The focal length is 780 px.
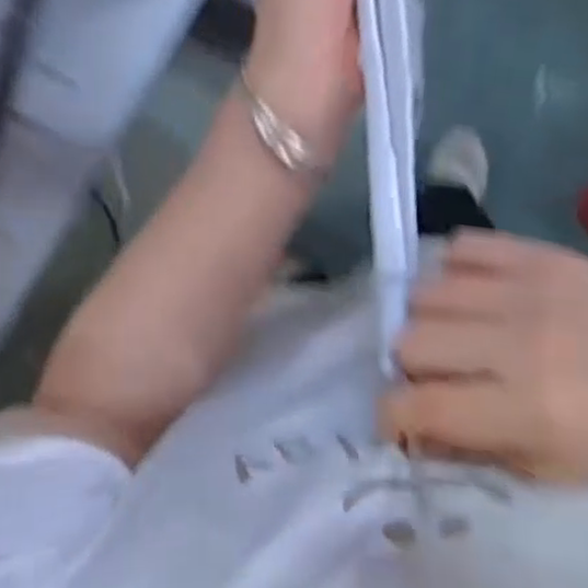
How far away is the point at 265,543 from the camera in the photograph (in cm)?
27.3

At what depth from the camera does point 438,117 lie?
4.899 ft

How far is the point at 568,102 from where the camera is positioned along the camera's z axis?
133.0 centimetres

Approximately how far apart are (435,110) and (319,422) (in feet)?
4.088

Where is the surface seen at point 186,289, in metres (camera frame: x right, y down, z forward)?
(-0.049, -0.002, 0.364)

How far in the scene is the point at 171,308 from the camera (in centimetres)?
36.8

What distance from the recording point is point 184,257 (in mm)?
359

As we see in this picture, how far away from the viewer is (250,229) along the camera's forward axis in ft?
1.172

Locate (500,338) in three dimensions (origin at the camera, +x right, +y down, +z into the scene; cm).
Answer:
(7.1, 1.5, 26.3)

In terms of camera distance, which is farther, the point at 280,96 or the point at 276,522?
the point at 280,96

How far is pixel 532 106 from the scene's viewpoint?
136.9cm

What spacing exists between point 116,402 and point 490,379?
18.7cm

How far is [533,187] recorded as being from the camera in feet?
4.653

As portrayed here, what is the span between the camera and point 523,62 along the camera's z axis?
1.359 meters

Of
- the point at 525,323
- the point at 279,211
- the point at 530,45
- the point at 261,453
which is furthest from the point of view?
the point at 530,45

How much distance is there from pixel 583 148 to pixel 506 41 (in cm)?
23.9

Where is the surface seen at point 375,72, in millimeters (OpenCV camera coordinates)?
(34, -93, 321)

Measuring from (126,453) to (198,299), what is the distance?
0.081 meters

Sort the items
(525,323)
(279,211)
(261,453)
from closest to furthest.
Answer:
1. (525,323)
2. (261,453)
3. (279,211)

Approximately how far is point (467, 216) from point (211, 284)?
99.2 cm

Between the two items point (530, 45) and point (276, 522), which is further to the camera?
point (530, 45)

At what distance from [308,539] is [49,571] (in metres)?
0.090

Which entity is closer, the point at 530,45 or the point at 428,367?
the point at 428,367
